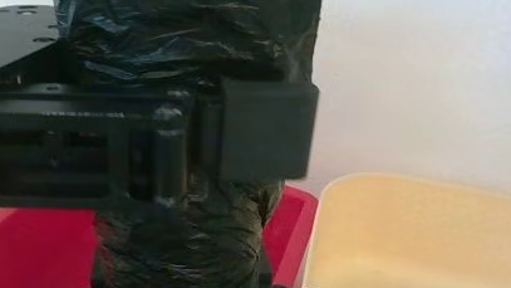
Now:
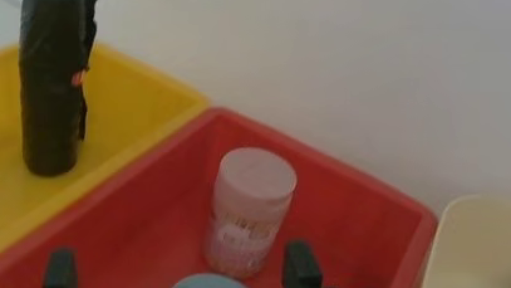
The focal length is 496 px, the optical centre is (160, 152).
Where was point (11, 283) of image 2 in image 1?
out of view
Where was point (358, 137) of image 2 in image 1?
hidden
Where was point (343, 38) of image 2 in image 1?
hidden
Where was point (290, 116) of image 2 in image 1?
hidden
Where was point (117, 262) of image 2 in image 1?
out of view
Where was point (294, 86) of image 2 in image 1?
hidden
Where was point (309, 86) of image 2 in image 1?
hidden
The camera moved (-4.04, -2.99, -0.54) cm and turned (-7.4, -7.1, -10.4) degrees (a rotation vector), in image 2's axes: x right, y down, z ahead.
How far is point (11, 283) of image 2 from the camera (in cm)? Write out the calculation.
Match in image 1: out of view, so can't triangulate
Estimated depth ~ 25.7 cm
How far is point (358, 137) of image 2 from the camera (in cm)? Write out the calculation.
Match in image 1: hidden, so can't triangulate
Estimated depth ~ 43.2 cm
